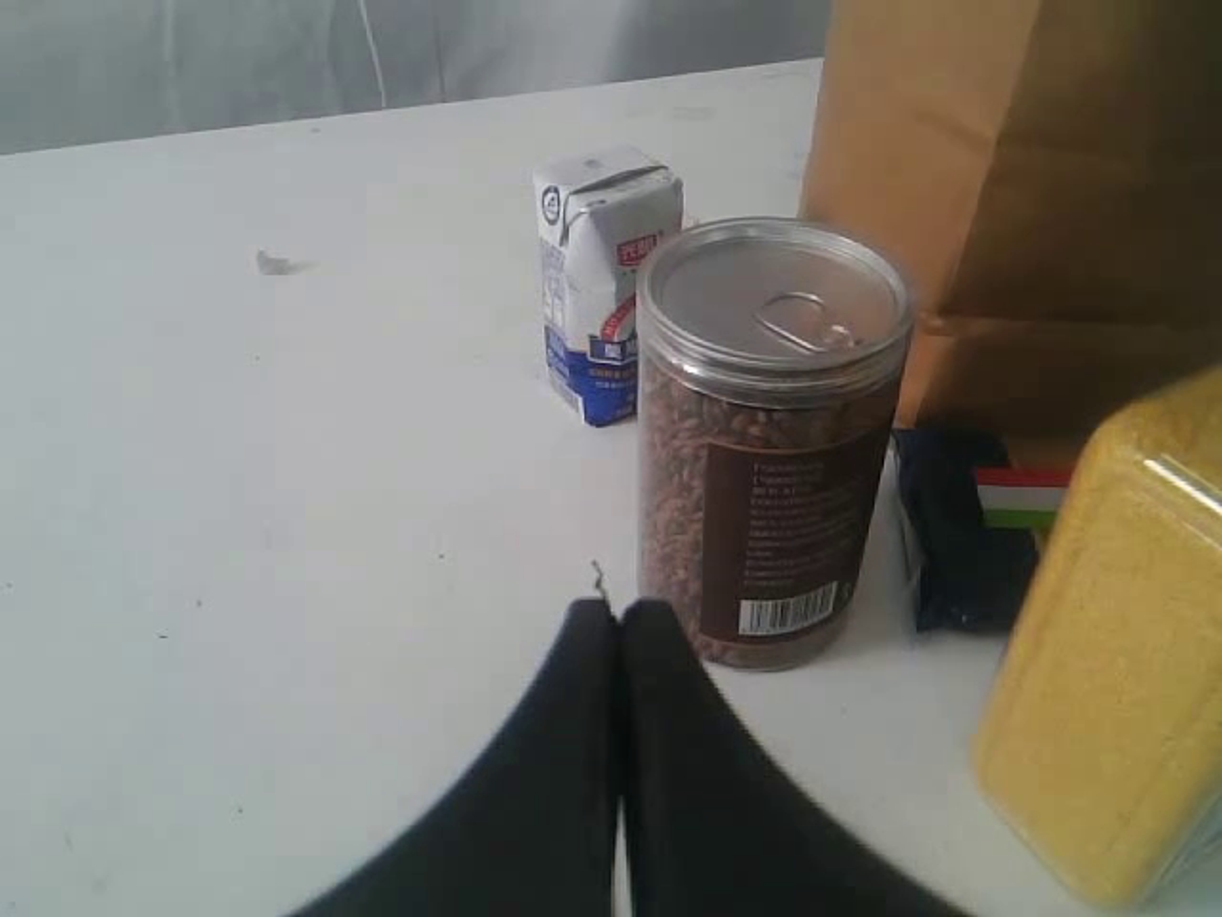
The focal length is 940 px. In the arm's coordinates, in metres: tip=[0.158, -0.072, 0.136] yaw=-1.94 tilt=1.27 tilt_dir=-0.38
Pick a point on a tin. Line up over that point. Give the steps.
Tin: pixel (770, 440)
Spot straight below the gripper: below the picture
Gap right in the picture ~ 0.040 m
Gap up in the picture ~ 0.110 m
Picture right, in the arm's axes = (cos(yaw), sin(yaw)) = (cos(-1.94), sin(-1.94)) = (-0.361, -0.933)
Picture up, in the arm's axes = (-sin(yaw), cos(yaw)) = (0.933, -0.361)
Move = gap right * picture right + gap up * picture up = 0.040 * (-0.361, -0.933) + 0.110 * (0.933, -0.361) = (0.088, -0.077) m
Target = tip + move = (0.158, -0.072) + (0.088, -0.077) = (0.246, -0.149) m
Length of the move = sqrt(0.088**2 + (-0.077)**2) = 0.117 m
Lined up to begin with (within 0.02 m)? 0.117 >= 0.02, so no
